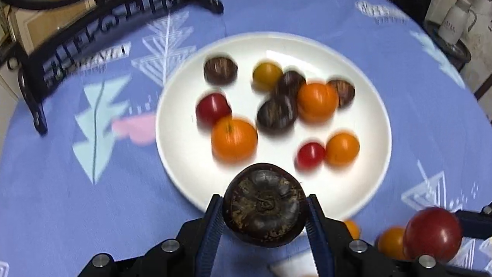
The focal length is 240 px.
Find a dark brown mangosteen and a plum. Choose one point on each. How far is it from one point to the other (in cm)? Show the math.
Dark brown mangosteen: pixel (264, 203), depth ≈ 10.6 cm
Plum: pixel (431, 233), depth ≈ 10.0 cm
Offset in the image plane ≈ 9.6 cm
Depth offset = 10.6 - 10.0 = 0.6 cm
Distance = √(offset in the image plane² + depth offset²) = √(9.6² + 0.6²) = 9.6 cm
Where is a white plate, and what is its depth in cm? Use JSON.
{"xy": [188, 174], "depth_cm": 21.2}
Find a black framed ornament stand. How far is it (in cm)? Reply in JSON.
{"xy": [111, 16], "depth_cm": 29.9}
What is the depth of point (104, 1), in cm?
26.7
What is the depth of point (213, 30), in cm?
36.3
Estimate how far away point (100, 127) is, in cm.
25.7
